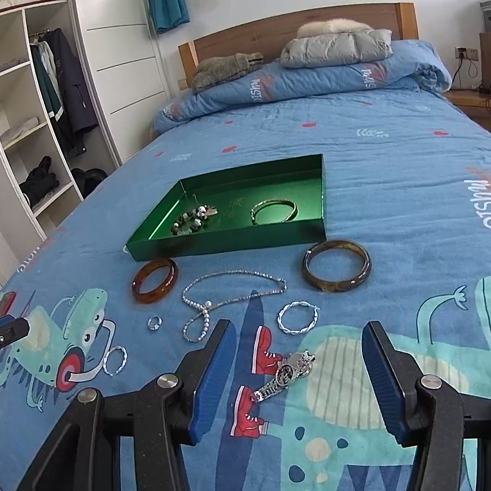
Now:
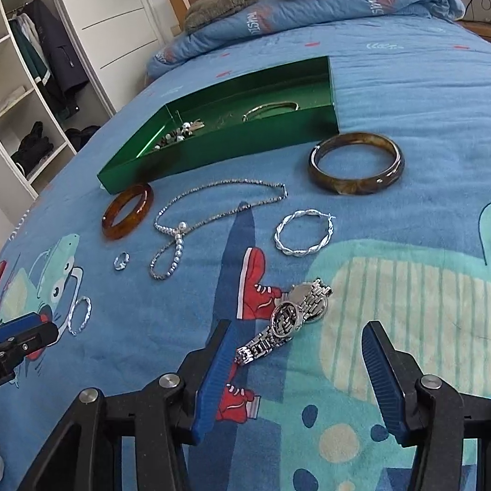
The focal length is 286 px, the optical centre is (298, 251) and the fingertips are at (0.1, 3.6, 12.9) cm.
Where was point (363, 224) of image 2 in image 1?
[337, 314]
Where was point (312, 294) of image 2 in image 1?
[302, 360]
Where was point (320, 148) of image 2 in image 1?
[311, 252]
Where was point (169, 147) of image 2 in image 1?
[192, 233]
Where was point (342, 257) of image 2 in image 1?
[322, 336]
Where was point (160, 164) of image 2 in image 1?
[182, 244]
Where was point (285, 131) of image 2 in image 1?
[285, 233]
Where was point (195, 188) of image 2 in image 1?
[214, 272]
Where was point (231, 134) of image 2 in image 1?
[242, 231]
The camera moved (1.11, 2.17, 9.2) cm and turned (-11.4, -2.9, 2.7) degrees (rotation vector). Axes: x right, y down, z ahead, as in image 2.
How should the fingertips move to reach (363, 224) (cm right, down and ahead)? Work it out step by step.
In image 1: (337, 314)
Lens distortion: too large to triangulate
Estimated depth ≈ 17.7 cm
Right of the camera = (x − centre x) × depth / focal length = (363 − 298) × 17.7 / 286 = 4.0 cm
Down from the camera = (y − centre y) × depth / focal length = (224 − 251) × 17.7 / 286 = -1.7 cm
From the fingertips = (right, down, depth) − fingertips = (4.0, -1.7, 17.7) − (0.1, 3.6, 12.9) = (3.9, -5.3, 4.8) cm
Between the fingers? no
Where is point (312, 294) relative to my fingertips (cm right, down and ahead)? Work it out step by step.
In image 1: (302, 360)
Lens distortion: small
With the camera's turn undone = (302, 360) rotated by (11.4, 2.9, -2.7) degrees = (320, 298)
Shift in x = 320 − 312 = 8 px, too small to triangulate
Estimated depth ≈ 15.6 cm
Right of the camera = (x − centre x) × depth / focal length = (312 − 298) × 15.6 / 286 = 0.8 cm
Down from the camera = (y − centre y) × depth / focal length = (294 − 251) × 15.6 / 286 = 2.3 cm
From the fingertips = (right, down, depth) − fingertips = (0.8, 2.3, 15.6) − (0.1, 3.6, 12.9) = (0.7, -1.3, 2.7) cm
Between the fingers? no
